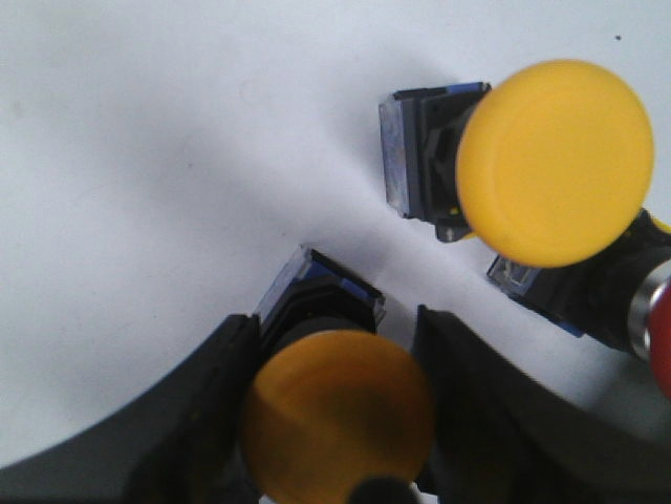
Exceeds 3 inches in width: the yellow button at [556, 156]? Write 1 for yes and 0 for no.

0

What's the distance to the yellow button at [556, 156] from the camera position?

approx. 93 millimeters

